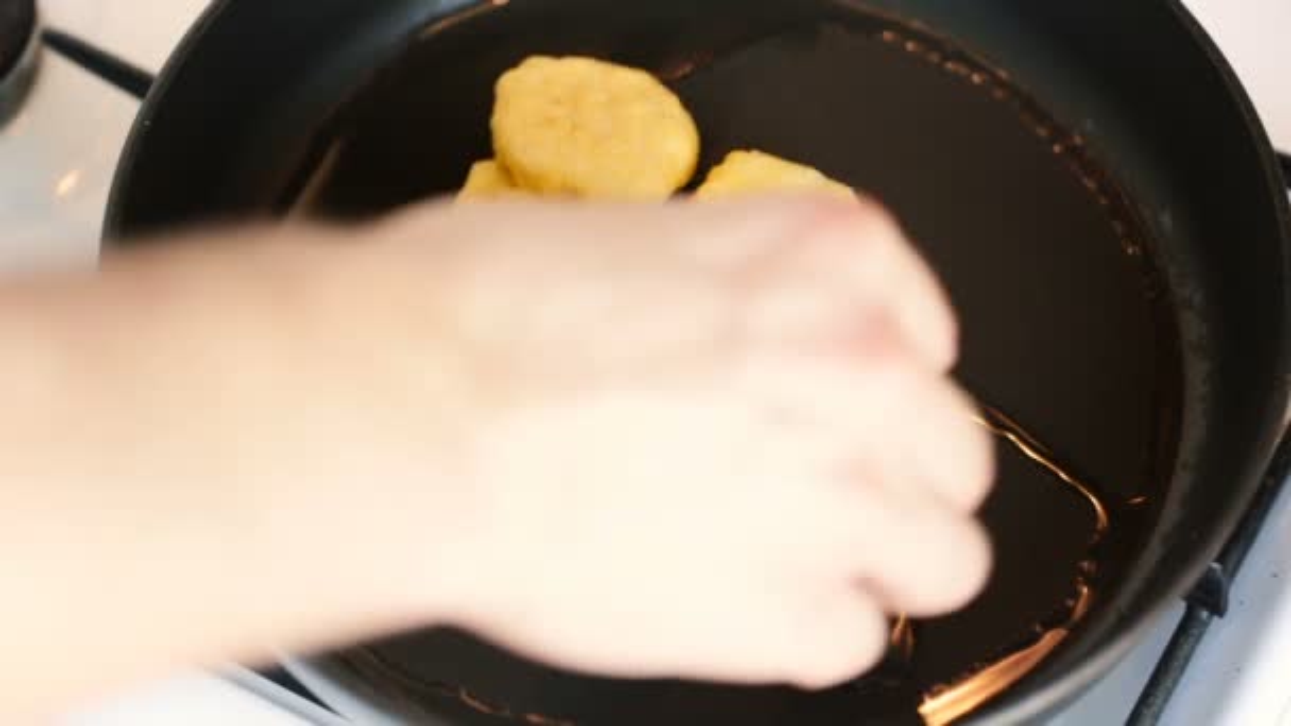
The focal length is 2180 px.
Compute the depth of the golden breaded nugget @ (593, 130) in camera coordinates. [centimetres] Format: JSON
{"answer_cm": 49.5}
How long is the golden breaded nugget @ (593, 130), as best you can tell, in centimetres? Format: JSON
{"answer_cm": 4.7}
